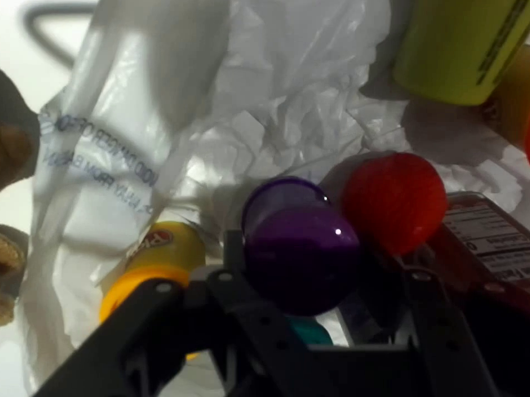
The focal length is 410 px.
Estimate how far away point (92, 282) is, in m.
0.167
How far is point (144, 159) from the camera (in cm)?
14.7
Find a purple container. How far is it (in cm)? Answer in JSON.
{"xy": [303, 249], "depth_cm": 14.5}
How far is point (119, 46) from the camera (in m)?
0.133
